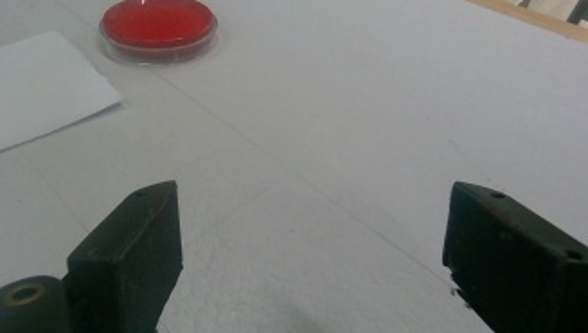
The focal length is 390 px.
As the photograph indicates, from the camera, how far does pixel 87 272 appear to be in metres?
0.063

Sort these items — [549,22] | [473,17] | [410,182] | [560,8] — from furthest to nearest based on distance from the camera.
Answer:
1. [560,8]
2. [549,22]
3. [473,17]
4. [410,182]

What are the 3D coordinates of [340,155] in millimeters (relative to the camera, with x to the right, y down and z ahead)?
(25, -6, 210)

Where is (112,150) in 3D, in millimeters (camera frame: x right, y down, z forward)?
(-92, -8, 195)

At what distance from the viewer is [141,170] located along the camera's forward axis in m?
0.187

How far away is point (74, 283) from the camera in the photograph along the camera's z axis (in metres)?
0.063

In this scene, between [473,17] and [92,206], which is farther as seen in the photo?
[473,17]

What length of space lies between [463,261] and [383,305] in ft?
0.210

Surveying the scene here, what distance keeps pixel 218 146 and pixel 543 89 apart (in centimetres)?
23.0

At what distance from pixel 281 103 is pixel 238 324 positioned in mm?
139

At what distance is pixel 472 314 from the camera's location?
15.1 centimetres

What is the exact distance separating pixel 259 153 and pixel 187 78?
0.082 meters

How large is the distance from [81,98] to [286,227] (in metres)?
0.146

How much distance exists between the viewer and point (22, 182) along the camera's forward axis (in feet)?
0.570

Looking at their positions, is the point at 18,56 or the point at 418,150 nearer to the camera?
the point at 418,150

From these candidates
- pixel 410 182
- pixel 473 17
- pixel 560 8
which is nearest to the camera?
pixel 410 182

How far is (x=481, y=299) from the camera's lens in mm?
86

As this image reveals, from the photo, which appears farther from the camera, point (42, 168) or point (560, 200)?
point (560, 200)

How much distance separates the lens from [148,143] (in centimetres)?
20.2

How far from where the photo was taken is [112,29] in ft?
0.841

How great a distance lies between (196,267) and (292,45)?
0.192 m

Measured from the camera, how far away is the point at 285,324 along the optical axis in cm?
13.9

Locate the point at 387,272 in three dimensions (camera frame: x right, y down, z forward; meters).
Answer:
(0.038, 0.044, 0.160)
